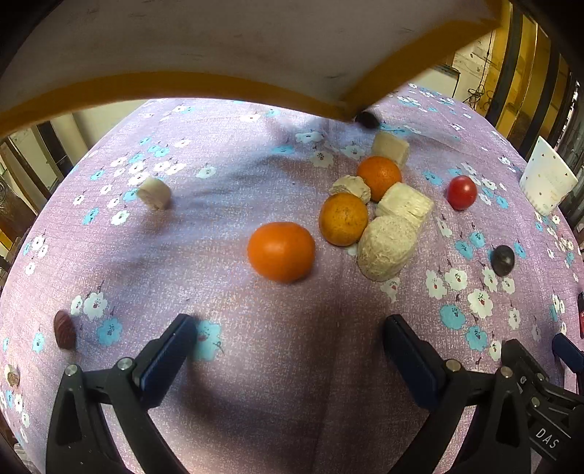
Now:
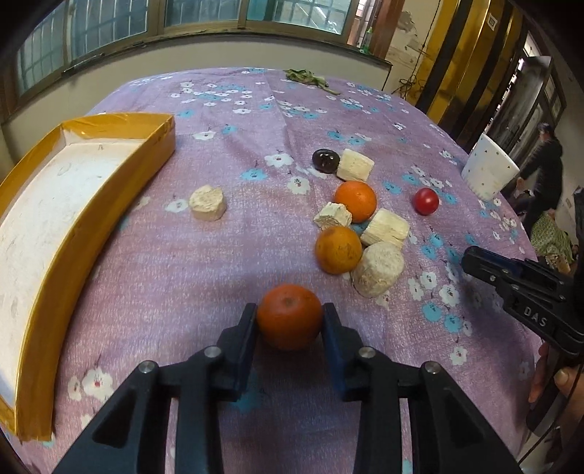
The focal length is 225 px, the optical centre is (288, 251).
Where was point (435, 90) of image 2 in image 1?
[503, 103]
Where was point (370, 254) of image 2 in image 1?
[374, 224]
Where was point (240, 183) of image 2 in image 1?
[267, 155]
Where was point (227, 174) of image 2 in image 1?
[259, 149]
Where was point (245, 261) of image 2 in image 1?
[248, 220]
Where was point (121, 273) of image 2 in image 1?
[143, 220]
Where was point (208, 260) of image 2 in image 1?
[216, 216]
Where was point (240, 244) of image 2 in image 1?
[249, 206]
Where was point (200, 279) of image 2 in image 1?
[203, 231]
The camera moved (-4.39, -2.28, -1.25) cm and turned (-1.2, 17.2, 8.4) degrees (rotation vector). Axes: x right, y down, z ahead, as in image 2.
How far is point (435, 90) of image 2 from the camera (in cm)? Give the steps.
Match in image 1: (503, 103)
Lens distortion: too large to triangulate
Depth by eye ≈ 89.1 cm
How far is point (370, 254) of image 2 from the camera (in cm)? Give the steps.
Match in image 1: (374, 224)
Lens distortion: small
Corrected for the turn = (374, 224) rotated by (1.2, -17.2, -8.4) degrees = (298, 214)
Disparity in x = 298 - 370 = -72 px
Pixels from centre = 298 - 288 = 10 px
Depth = (focal length · move right - pixels from centre · move ahead) / disparity = (225 · (-4.39) - 10 · (-1.25)) / (-72) = (-987.75 - (-12.5)) / (-72) = -975.25 / (-72) = 13.5 cm
